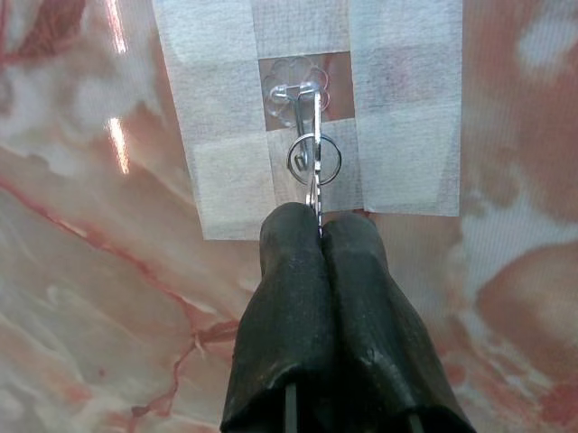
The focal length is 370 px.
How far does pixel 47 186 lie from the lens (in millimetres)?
161

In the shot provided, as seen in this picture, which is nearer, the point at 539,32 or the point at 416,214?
the point at 539,32

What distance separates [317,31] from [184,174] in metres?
0.072

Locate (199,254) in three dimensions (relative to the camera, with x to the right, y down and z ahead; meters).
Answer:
(-0.039, 0.015, 0.161)

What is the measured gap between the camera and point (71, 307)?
0.191 meters

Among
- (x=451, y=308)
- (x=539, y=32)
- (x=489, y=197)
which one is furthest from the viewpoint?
(x=451, y=308)

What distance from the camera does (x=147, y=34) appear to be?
125 millimetres

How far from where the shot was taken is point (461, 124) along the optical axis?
11.9cm

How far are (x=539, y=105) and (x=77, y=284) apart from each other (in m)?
0.208

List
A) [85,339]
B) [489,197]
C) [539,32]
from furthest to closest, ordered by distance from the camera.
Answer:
[85,339], [489,197], [539,32]

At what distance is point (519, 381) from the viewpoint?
0.159m

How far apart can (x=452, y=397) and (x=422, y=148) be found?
8.5 centimetres

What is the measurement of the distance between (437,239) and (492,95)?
5.3 cm

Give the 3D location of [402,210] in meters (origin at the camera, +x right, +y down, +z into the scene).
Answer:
(0.042, -0.003, 0.135)

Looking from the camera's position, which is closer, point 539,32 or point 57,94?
point 539,32

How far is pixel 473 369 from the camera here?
16.0 cm

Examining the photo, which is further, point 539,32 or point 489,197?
point 489,197

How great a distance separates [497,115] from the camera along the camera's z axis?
0.116m

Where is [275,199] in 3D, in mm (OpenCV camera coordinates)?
(-5, -8, 142)

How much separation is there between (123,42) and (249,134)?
0.177ft

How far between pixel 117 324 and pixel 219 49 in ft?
0.478

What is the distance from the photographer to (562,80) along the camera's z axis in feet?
0.357

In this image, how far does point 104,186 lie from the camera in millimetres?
155
